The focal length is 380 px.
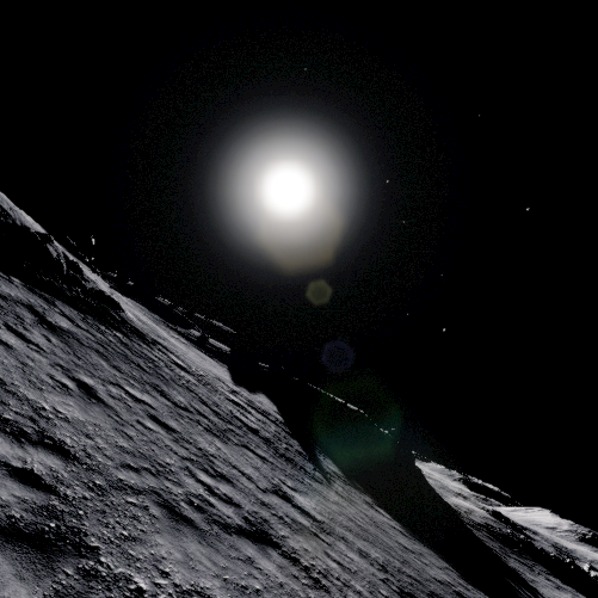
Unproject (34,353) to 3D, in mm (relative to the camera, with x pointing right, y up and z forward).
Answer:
(-6203, -1358, 9470)

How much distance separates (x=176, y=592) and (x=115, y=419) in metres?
4.77

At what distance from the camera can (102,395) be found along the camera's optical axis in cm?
953

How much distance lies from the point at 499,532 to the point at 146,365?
164ft

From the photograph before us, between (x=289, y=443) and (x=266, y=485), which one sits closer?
(x=266, y=485)

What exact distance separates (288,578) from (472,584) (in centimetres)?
1266

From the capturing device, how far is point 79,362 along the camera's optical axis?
10868 millimetres

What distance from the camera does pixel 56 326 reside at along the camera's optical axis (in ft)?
41.3

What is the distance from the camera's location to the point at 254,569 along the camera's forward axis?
6.21 meters

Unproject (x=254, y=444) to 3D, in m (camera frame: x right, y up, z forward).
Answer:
(-1.59, -5.50, 14.09)

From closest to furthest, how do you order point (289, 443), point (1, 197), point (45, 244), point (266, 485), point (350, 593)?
point (350, 593) → point (266, 485) → point (289, 443) → point (45, 244) → point (1, 197)

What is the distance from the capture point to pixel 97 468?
6.35 m

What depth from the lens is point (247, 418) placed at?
17817 mm

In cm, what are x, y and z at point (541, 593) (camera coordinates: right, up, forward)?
(1621, -1976, 2319)

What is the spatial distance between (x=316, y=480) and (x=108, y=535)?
36.6 ft

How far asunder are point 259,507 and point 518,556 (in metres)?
43.6

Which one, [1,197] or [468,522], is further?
[468,522]

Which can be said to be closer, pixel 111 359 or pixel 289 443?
pixel 111 359

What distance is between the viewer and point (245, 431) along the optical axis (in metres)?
15.1

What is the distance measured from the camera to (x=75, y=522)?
490 centimetres

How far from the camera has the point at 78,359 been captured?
11.0 meters

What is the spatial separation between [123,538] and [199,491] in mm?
2795

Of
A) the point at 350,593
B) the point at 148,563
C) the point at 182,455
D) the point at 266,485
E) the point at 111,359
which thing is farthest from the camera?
the point at 111,359
